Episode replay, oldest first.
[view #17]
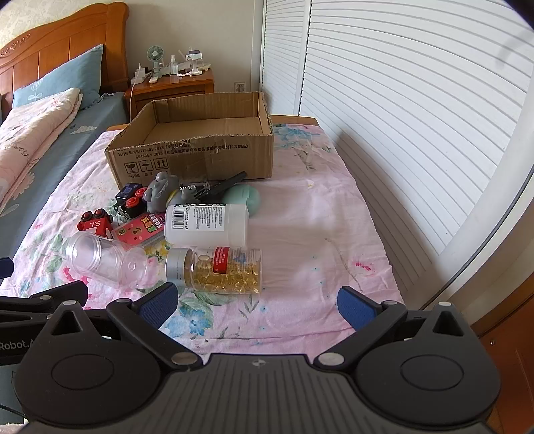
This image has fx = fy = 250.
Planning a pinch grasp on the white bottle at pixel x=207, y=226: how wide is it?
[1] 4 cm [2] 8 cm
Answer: 1
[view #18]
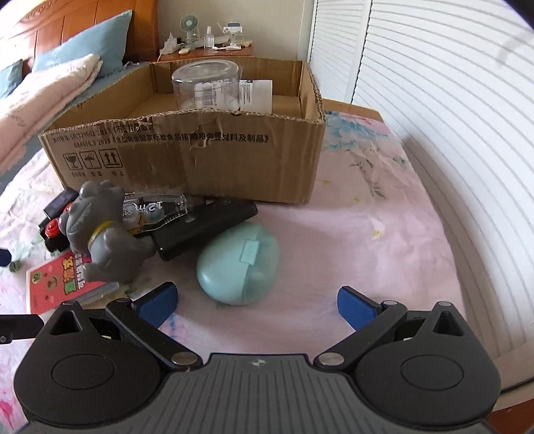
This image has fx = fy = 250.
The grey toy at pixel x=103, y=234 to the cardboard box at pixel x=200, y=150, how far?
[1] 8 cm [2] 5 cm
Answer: 1
